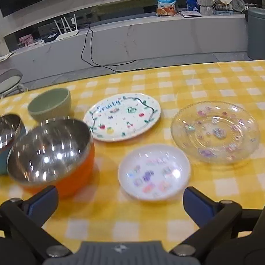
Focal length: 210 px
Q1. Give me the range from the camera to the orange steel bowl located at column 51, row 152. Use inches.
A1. 12 inches

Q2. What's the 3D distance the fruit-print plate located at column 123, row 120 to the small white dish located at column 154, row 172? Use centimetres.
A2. 13 centimetres

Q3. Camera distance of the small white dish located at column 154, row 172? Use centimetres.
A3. 29 centimetres

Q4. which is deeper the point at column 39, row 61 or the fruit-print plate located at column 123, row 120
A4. the point at column 39, row 61

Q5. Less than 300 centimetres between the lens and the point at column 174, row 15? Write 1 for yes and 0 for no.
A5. 1

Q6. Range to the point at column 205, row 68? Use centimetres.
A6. 51 centimetres

